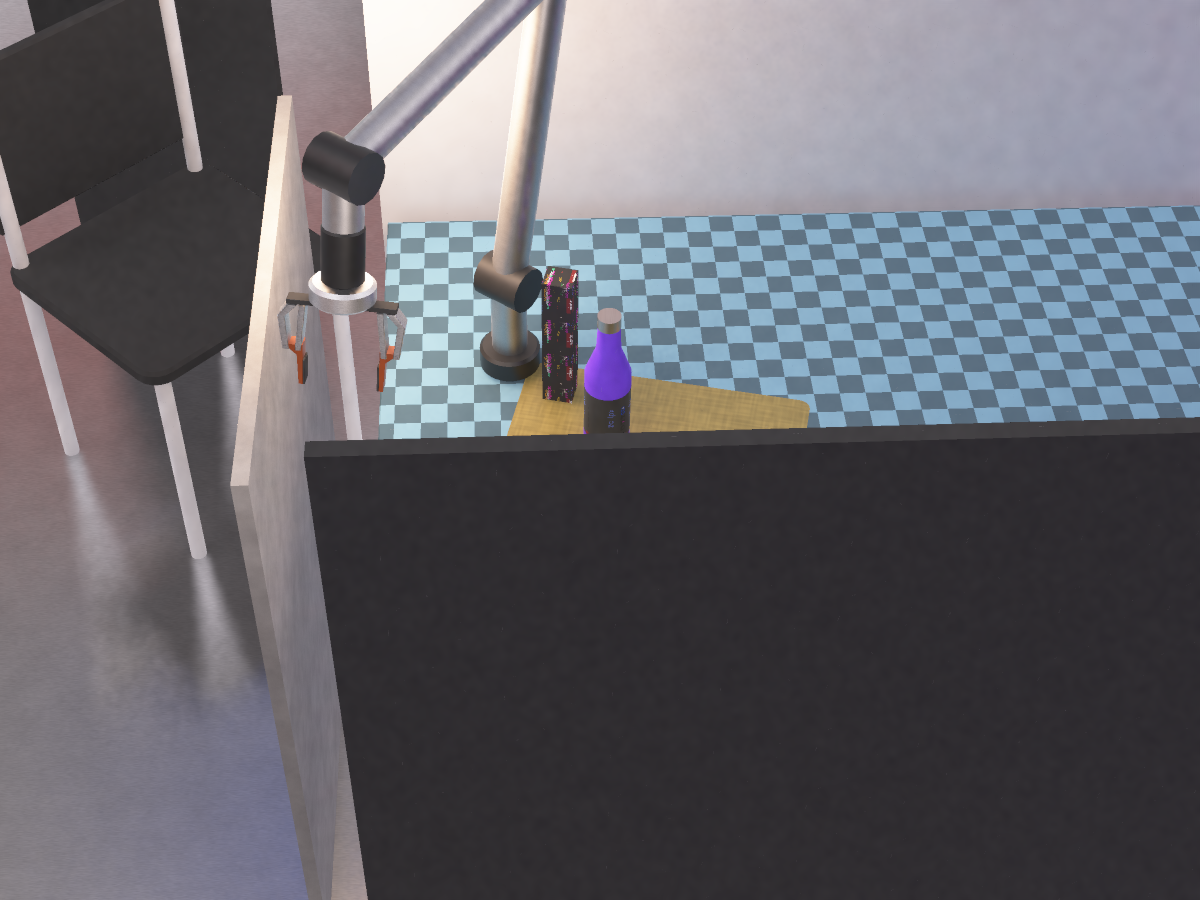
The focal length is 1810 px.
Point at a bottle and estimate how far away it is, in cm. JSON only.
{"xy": [607, 379], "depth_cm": 226.9}
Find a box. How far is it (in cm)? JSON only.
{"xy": [559, 333], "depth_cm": 236.3}
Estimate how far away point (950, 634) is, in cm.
185.5
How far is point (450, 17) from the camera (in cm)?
249.7
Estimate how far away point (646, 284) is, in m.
2.63
